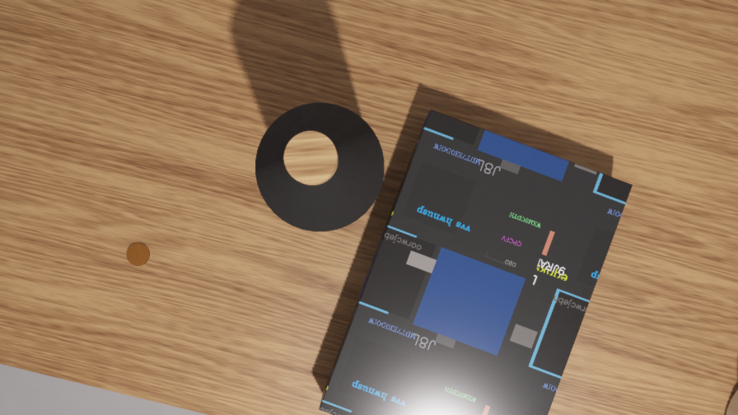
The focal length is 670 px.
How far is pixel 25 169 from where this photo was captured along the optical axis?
68.7 centimetres

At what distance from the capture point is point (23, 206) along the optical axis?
0.687 meters

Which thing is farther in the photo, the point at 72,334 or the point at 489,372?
the point at 72,334

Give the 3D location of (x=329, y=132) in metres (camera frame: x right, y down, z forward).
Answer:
(-0.024, -0.046, 0.412)

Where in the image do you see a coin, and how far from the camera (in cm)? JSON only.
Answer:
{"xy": [137, 254], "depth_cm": 68.5}

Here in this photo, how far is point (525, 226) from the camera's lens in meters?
0.633

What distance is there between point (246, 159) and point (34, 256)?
23.8cm

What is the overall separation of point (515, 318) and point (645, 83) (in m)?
0.281

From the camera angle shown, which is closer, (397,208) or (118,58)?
(397,208)

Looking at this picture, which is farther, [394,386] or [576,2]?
[576,2]

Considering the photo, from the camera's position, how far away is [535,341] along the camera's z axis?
2.075ft

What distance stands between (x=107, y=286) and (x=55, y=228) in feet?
0.260

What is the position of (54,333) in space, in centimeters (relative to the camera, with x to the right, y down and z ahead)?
(-32.0, 12.9, 68.6)

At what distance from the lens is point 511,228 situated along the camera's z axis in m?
0.633

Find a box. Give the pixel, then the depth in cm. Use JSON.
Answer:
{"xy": [475, 279], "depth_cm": 63.3}

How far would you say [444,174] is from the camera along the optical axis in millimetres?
633

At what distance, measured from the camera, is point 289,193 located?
421mm

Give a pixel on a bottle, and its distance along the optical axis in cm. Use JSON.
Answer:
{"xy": [319, 167], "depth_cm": 37.8}

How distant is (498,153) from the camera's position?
634 millimetres

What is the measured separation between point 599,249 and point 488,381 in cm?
16.2
